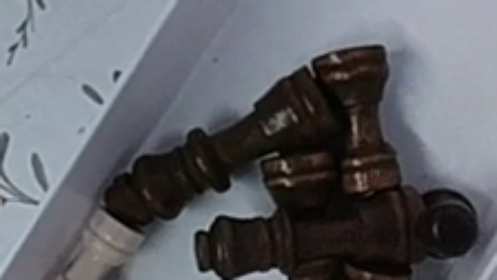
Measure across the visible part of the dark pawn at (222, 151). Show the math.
Physical span ≈ 5.5 cm
Edge pixels: (106, 210), (326, 99)
Apparent span = √((326 - 106)² + (210 - 99)²) = 246 px
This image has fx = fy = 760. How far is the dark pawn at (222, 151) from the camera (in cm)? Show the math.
Distance = focal length × physical span / apparent span = 760 × 5.5 / 246 = 17.0 cm
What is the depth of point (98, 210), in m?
0.17
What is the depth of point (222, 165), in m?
0.16
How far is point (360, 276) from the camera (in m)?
0.15
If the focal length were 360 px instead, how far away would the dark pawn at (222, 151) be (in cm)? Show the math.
Distance = focal length × physical span / apparent span = 360 × 5.5 / 246 = 8.0 cm
